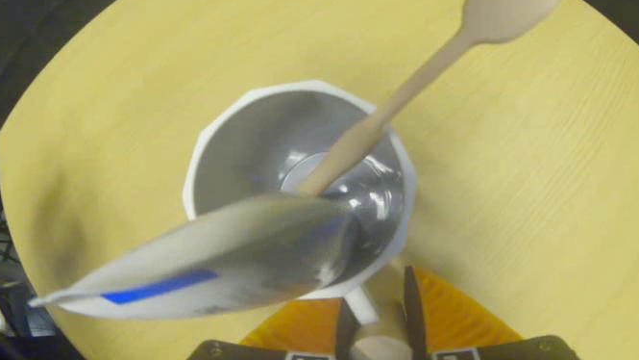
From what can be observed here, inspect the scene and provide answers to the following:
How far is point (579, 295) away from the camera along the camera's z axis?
148mm

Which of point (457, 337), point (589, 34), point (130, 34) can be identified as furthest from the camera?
point (130, 34)

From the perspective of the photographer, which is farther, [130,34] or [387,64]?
[130,34]

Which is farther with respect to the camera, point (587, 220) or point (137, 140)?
point (137, 140)

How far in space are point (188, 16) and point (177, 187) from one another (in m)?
0.200

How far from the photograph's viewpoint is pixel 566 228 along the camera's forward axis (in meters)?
0.162

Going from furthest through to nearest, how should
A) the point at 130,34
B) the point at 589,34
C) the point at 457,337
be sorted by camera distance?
the point at 130,34
the point at 589,34
the point at 457,337

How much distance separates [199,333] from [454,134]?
252mm

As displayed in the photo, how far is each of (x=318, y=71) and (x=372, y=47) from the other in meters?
0.048

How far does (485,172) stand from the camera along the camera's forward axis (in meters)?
0.182

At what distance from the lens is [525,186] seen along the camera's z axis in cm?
17.5

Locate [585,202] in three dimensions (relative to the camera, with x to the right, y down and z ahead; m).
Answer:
(0.189, 0.026, 0.161)

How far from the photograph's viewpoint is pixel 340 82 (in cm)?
21.3

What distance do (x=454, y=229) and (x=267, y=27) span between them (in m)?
0.236

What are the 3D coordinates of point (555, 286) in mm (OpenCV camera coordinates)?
(156, 92, 156)

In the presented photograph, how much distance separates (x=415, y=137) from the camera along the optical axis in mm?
196

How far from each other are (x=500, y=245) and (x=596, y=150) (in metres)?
0.120

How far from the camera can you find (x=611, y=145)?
0.532ft

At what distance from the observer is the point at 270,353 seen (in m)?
0.079

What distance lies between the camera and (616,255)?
0.478ft

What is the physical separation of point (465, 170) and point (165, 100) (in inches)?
9.82

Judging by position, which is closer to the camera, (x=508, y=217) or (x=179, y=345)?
(x=508, y=217)

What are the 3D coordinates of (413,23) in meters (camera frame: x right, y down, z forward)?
(0.073, -0.145, 0.214)
